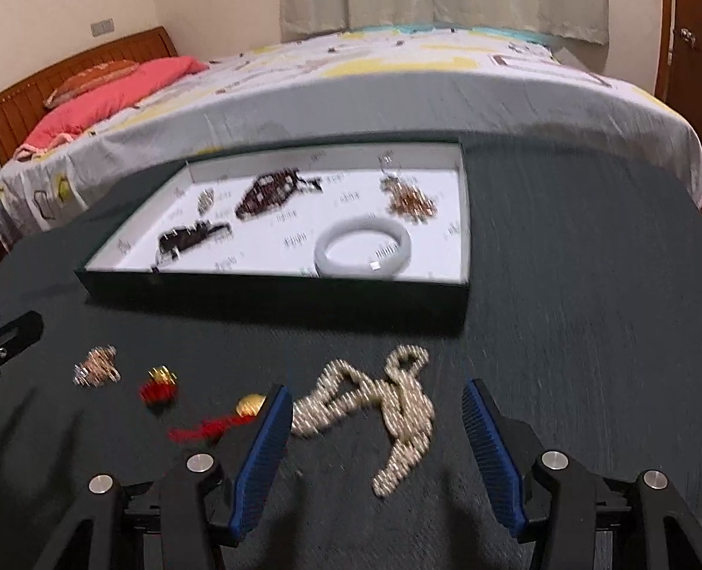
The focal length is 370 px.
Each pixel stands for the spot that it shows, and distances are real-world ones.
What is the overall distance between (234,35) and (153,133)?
1.613 m

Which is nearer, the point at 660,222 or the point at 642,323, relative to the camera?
the point at 642,323

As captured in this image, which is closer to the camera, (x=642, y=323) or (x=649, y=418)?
(x=649, y=418)

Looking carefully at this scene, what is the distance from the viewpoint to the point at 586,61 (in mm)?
1308

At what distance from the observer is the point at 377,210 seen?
302mm

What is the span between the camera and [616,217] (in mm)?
266

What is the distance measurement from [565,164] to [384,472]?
1.309 ft

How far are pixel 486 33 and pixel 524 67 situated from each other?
1157 mm

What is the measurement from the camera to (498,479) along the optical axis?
7.4 cm

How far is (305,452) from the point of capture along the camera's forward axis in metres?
0.159

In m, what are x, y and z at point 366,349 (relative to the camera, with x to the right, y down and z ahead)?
(0.009, 0.036, 0.199)

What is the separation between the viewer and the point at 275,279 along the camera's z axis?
202 mm

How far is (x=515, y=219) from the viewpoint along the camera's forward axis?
0.277 meters

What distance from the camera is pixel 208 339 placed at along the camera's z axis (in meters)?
0.223

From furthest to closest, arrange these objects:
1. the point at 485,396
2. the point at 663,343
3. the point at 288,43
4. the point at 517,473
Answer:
the point at 288,43 > the point at 663,343 > the point at 485,396 > the point at 517,473

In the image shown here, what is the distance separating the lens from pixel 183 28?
1.661m

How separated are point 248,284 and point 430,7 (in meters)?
1.814

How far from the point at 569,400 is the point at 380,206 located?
21.5 cm

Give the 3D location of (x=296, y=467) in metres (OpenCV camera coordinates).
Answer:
(-0.027, 0.085, 0.153)

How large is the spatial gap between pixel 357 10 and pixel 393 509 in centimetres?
194.3

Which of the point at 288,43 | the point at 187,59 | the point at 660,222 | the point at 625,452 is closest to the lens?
the point at 625,452

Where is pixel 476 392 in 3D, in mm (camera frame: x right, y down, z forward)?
(39, 34, 105)

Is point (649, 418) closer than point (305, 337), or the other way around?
point (649, 418)
